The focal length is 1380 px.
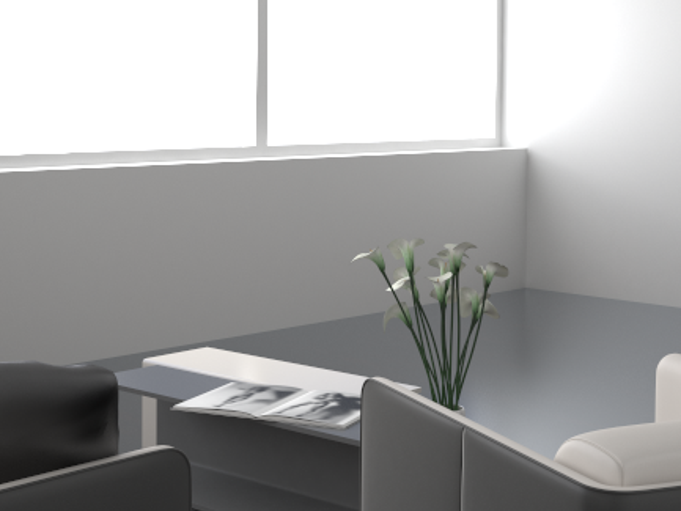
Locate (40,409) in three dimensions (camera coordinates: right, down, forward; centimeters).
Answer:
(-45, 23, 212)

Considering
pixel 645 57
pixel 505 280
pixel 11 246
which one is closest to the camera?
pixel 11 246

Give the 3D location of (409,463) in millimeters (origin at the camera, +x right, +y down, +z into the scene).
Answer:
(130, 385, 2637)

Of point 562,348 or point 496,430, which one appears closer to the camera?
point 496,430

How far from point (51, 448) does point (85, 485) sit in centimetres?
8

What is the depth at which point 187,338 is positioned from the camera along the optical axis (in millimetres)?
6715

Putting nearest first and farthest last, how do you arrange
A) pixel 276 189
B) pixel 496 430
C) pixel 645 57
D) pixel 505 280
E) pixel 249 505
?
1. pixel 249 505
2. pixel 496 430
3. pixel 276 189
4. pixel 645 57
5. pixel 505 280

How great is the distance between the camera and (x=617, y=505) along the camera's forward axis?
2.04 m

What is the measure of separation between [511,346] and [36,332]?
88.0 inches

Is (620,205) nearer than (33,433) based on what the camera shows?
No

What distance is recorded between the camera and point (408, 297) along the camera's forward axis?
7866mm

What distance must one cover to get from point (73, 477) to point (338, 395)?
206 cm

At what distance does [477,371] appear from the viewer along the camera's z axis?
20.1 feet

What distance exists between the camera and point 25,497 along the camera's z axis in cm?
207

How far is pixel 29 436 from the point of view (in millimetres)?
2137

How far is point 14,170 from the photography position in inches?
235

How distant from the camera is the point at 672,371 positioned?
3.04 metres

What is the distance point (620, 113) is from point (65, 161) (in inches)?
134

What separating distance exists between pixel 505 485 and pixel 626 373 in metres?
3.95

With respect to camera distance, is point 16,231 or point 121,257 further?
point 121,257

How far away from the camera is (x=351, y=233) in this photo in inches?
294

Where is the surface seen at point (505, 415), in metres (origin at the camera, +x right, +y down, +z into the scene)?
(0.63, 0.60, 5.32)

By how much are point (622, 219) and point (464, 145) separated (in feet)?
3.45
